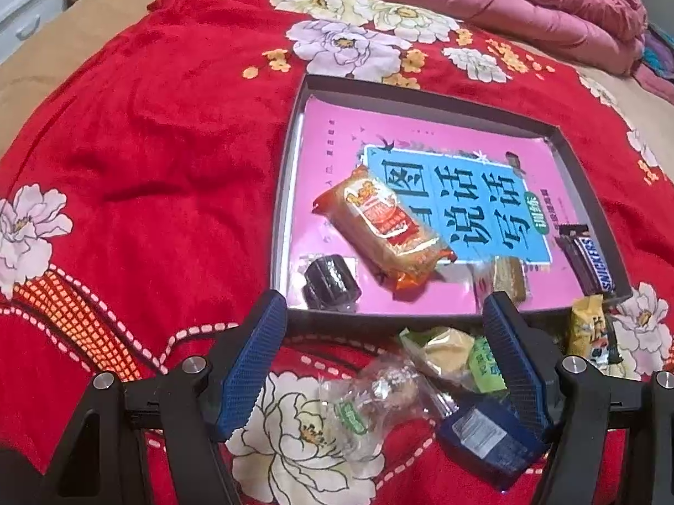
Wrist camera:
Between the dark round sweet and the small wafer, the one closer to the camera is the dark round sweet.
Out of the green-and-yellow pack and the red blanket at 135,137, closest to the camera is the green-and-yellow pack.
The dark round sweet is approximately 0.033 metres in width.
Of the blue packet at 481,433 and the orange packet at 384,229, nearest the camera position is the blue packet.
